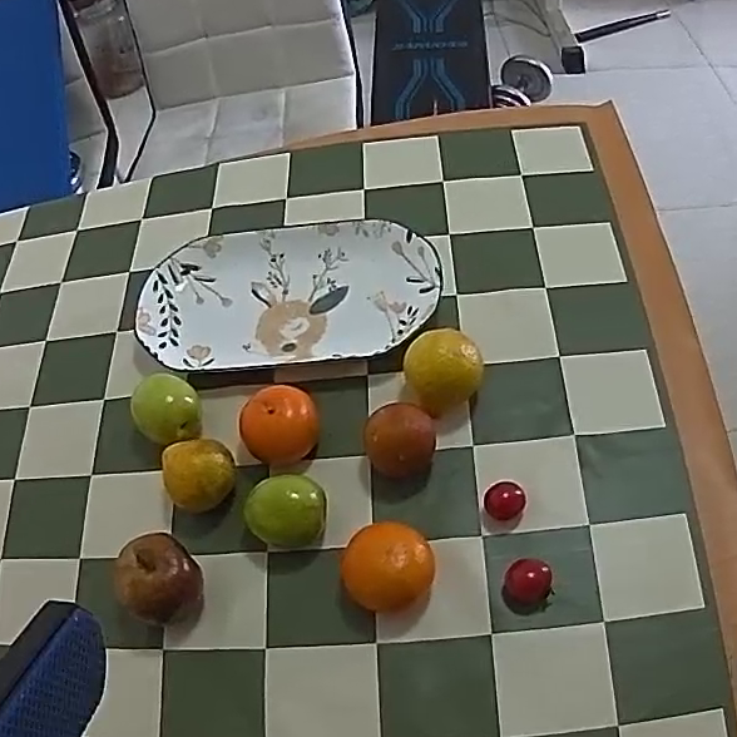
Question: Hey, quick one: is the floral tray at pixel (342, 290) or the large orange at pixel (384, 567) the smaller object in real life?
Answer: the large orange

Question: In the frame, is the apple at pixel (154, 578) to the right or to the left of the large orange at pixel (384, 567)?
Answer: left

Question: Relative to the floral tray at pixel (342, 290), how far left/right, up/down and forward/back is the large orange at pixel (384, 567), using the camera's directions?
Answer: 4.5 centimetres to the right, 20.6 centimetres down, 17.6 centimetres back

